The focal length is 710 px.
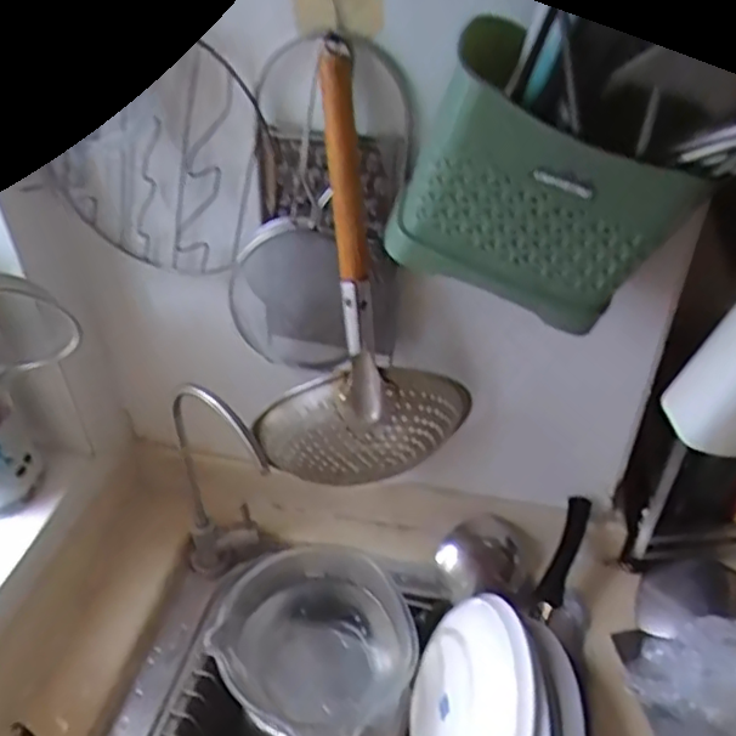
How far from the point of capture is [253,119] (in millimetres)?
475

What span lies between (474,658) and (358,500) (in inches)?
8.23

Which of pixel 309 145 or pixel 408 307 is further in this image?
pixel 408 307

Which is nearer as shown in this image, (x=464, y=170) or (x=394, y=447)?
(x=464, y=170)

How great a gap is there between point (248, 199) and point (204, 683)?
41.7 cm

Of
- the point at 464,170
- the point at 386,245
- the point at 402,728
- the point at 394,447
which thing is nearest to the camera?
the point at 464,170

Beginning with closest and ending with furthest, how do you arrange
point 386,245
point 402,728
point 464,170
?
point 464,170, point 386,245, point 402,728

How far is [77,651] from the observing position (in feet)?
2.047

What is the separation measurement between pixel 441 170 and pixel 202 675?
1.582ft

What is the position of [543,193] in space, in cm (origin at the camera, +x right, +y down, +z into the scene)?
(9.6, -9.5, 38.7)

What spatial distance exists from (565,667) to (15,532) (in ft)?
1.517

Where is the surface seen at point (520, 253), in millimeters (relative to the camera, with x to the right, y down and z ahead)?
(92, -69, 424)

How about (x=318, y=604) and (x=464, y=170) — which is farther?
(x=318, y=604)

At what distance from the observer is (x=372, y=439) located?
53.2 centimetres

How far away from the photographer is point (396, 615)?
61.4 centimetres

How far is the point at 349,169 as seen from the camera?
45.5 cm

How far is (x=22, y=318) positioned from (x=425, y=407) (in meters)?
0.337

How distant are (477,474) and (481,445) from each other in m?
0.032

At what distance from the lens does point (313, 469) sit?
57.4 cm

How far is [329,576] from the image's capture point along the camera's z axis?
67.0cm

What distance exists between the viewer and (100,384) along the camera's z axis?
0.659 meters

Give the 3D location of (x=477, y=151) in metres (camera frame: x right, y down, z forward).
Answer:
(0.059, -0.116, 0.380)

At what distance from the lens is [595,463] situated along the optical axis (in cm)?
62.1
